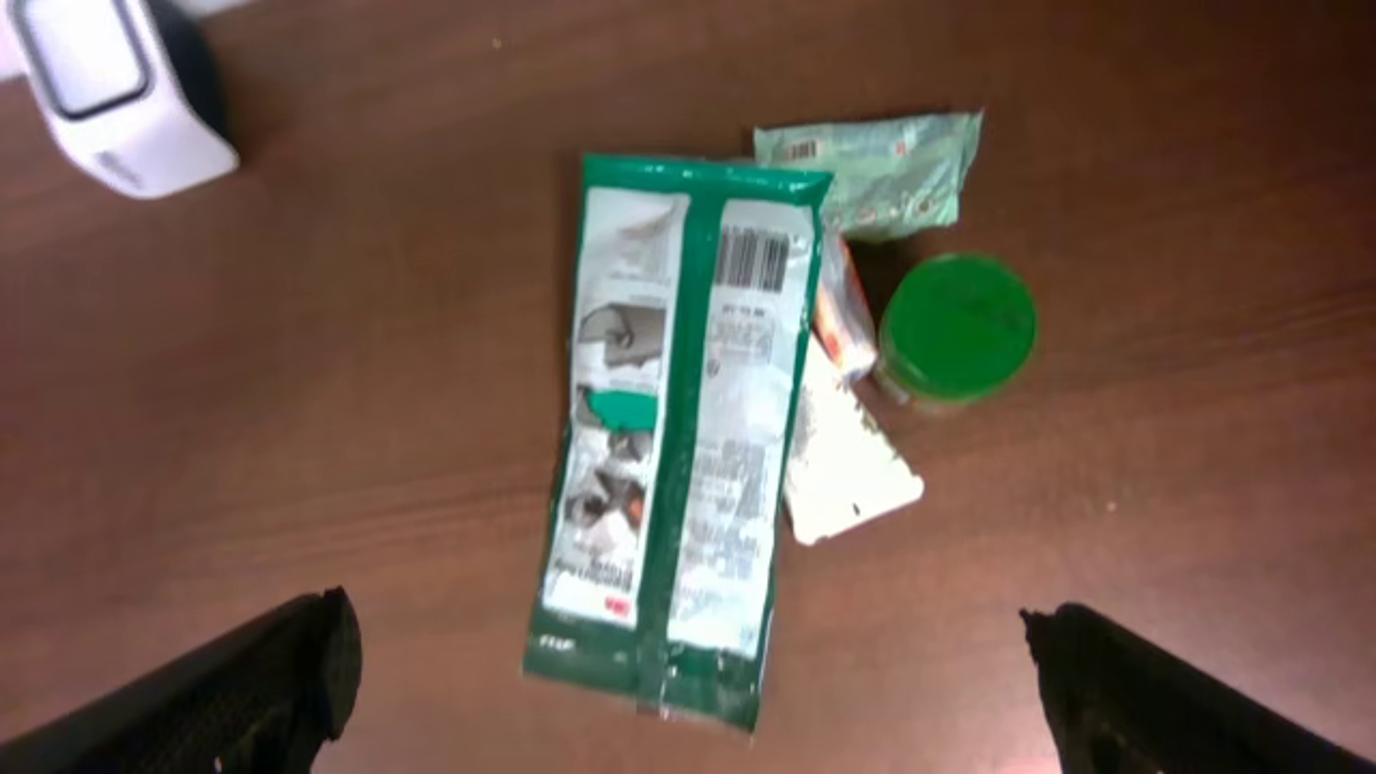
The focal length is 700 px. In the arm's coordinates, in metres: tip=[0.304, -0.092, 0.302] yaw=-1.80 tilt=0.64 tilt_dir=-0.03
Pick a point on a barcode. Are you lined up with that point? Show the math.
Barcode: at (753, 256)
Where the gripper would land if lowered straight down: (759, 553)
Offset right in the image ≈ 0.000 m
Offset up in the image ≈ 0.150 m
Image right, in the arm's axes = (cos(yaw), sin(yaw)) = (cos(-1.80), sin(-1.80)) = (-0.227, -0.974)
Image up, in the arm's axes = (-sin(yaw), cos(yaw)) = (0.974, -0.227)
Move = offset right · image right + offset up · image up = 0.000 · (-0.227, -0.974) + 0.150 · (0.974, -0.227) = (0.146, -0.034) m
New position = tip + move = (0.304, -0.092) + (0.146, -0.034) = (0.450, -0.126) m
Distance to move = √(0.146² + (-0.034)²) = 0.150 m
Lined up (within 0.02 m)? 0.150 ≥ 0.02, so no
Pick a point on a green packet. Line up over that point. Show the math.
Green packet: at (699, 239)
Where the gripper would land if lowered straight down: (759, 553)
Offset right in the image ≈ -0.028 m
Offset up in the image ≈ 0.163 m
Image right, in the arm's axes = (cos(yaw), sin(yaw)) = (cos(-1.80), sin(-1.80)) = (-0.227, -0.974)
Image up, in the arm's axes = (-sin(yaw), cos(yaw)) = (0.974, -0.227)
Move = offset right · image right + offset up · image up = -0.028 · (-0.227, -0.974) + 0.163 · (0.974, -0.227) = (0.165, -0.010) m
New position = tip + move = (0.304, -0.092) + (0.165, -0.010) = (0.469, -0.102) m
Distance to move = √(0.165² + (-0.010)²) = 0.165 m
Lined up to begin with (within 0.02 m)? 0.165 ≥ 0.02, so no
